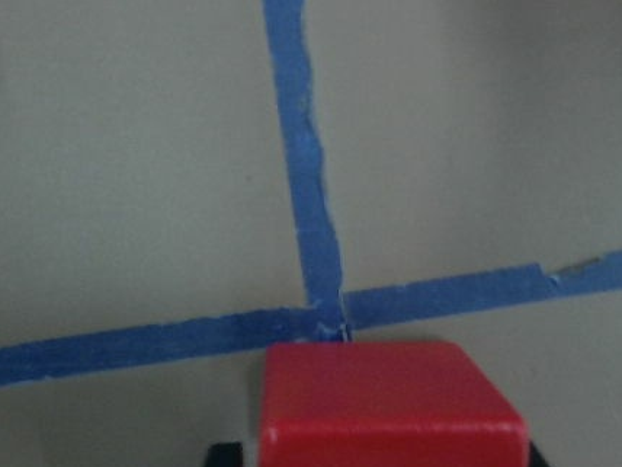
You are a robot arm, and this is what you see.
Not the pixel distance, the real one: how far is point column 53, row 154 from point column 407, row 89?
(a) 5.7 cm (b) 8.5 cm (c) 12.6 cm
(b) 8.5 cm
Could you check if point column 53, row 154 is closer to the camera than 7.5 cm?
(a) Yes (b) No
(b) No
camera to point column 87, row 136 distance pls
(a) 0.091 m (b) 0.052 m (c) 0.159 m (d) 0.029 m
(c) 0.159 m
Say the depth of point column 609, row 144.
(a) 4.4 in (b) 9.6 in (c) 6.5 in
(c) 6.5 in
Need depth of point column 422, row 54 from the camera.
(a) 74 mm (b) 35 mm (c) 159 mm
(c) 159 mm
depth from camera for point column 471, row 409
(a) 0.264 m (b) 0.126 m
(b) 0.126 m
